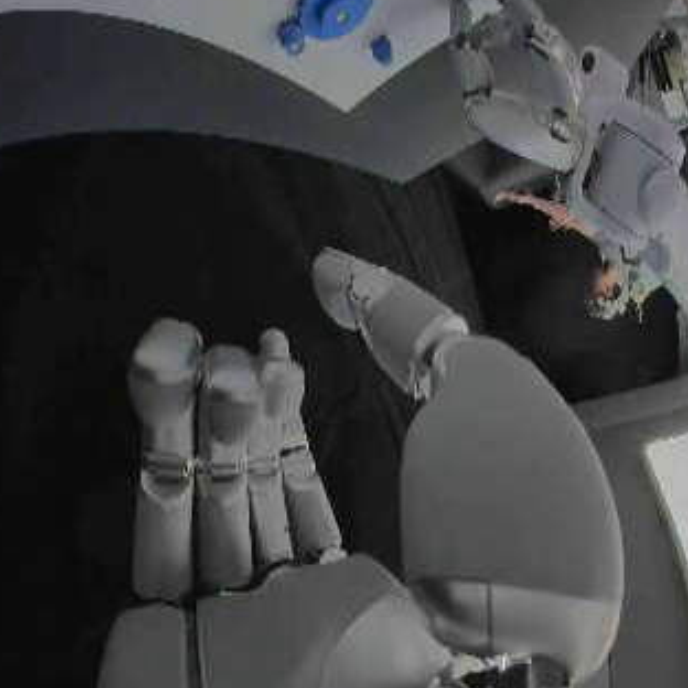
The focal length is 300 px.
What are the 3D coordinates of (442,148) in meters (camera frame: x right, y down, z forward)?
(0.226, -0.371, 0.630)

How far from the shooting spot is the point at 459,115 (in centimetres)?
48.5

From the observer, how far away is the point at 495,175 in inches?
52.38

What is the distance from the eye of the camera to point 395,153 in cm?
57.4

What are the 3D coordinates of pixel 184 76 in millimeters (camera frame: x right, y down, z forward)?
(-133, -185, 196)

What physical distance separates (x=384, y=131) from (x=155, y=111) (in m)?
0.367

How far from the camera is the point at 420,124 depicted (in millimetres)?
480

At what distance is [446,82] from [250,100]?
0.284 metres

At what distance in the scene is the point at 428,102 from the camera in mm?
413

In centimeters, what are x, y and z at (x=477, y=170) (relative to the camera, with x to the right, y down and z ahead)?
(67.6, -72.6, 136.3)

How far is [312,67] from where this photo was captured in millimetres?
256

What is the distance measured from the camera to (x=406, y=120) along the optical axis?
1.478 ft

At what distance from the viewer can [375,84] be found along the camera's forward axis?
1.068 feet

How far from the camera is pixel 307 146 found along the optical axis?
0.419m
